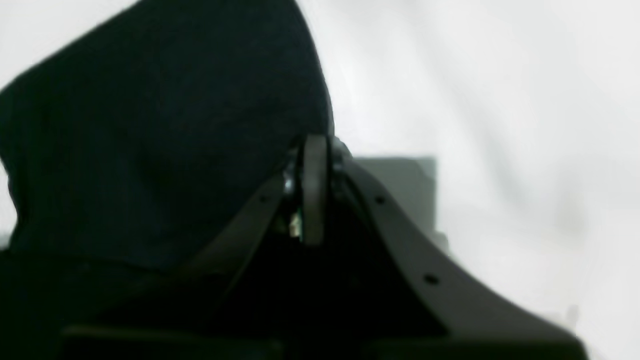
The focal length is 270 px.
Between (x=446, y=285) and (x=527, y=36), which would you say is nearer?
(x=446, y=285)

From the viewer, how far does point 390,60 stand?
0.168m

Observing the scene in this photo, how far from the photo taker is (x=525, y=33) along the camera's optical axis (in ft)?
0.507

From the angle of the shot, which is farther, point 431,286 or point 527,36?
point 527,36

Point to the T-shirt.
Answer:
(160, 130)

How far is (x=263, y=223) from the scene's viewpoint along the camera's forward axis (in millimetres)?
76

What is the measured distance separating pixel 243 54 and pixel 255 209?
0.122 metres

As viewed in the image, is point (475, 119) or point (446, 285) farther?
point (475, 119)

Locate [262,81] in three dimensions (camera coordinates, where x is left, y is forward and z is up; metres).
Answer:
(0.035, 0.164, 0.059)

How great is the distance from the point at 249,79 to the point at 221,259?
12.9cm

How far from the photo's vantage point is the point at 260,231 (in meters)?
0.073

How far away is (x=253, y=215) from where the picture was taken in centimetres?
8.0

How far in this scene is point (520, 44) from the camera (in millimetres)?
155

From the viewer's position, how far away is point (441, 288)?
0.180 feet

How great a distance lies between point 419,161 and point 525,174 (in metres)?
0.059

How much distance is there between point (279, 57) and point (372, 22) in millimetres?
62

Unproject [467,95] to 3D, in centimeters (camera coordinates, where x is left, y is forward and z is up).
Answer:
(-8.7, 16.2, 5.0)

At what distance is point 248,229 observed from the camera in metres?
0.074
